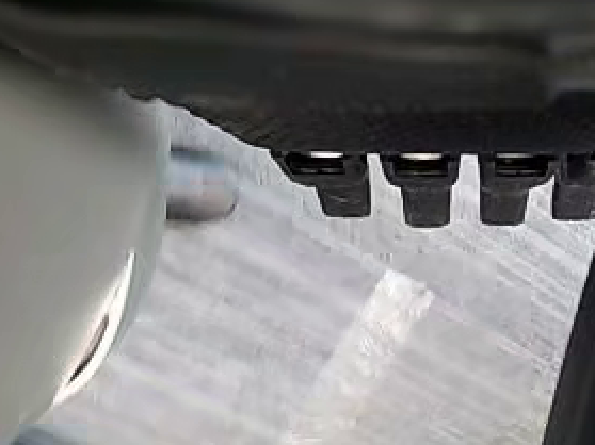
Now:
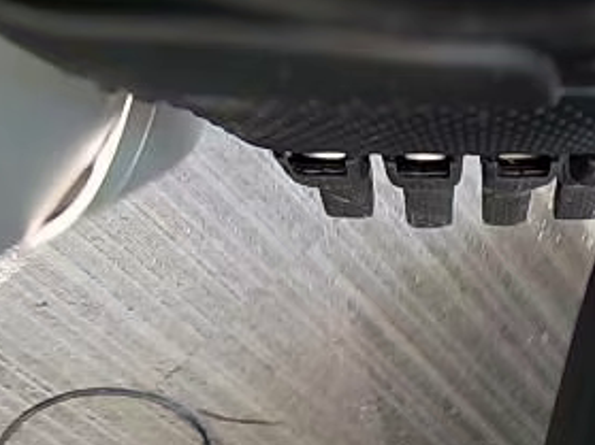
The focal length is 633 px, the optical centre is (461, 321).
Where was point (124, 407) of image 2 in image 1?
out of view
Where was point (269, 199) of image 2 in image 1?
[494, 362]
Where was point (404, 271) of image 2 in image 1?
out of view
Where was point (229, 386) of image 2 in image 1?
out of view
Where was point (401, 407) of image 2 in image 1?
out of view
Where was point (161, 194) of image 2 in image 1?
[410, 387]
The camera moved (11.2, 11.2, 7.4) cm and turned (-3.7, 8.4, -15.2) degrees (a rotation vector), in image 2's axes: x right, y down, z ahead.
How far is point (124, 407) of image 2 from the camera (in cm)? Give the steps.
In image 1: out of view, so can't triangulate
Estimated depth ≈ 62.9 cm
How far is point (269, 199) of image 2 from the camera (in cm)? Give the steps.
In image 1: (494, 362)
Lens distortion: small
With the camera's turn undone = (494, 362) rotated by (3.7, -8.4, 15.2) degrees = (396, 316)
Parallax in x = 396 − 269 = 127 px
Pixels from centre = 396 − 461 = -65 px
Depth = (focal length × move right − pixels from centre × move ahead) / parallax = (633 × 11.2 − (-65) × 7.4) / 127 = (7089.6 − (-481)) / 127 = 7570.6 / 127 = 59.6 cm
